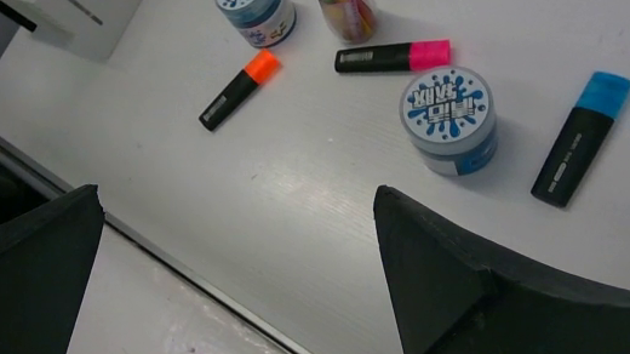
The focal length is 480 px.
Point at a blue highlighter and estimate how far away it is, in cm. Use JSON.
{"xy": [590, 120], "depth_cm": 33.7}
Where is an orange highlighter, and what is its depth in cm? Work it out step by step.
Position in the image: (264, 64)
Endpoints: (204, 125), (273, 56)
Apparent span = √((273 − 204)² + (125 − 56)²) = 98 px
Physical span ≈ 10.4 cm
Distance from the camera = focal length × physical span ÷ apparent span = 480 × 10.4 ÷ 98 = 50.9 cm
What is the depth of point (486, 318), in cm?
7.6
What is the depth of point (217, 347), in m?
0.417
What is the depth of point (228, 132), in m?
0.505
